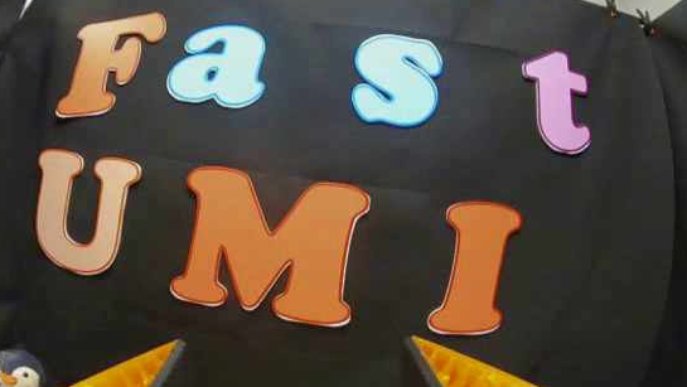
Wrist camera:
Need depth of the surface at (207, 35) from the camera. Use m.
Its depth is about 0.939 metres.
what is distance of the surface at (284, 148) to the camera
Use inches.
33.8 inches or so.
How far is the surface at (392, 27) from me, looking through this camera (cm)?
Around 94.2 centimetres.
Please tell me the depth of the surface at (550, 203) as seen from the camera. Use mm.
839 millimetres.
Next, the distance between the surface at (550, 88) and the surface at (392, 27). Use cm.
Looks like 43.0 centimetres.
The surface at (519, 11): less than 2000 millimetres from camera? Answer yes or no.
Yes
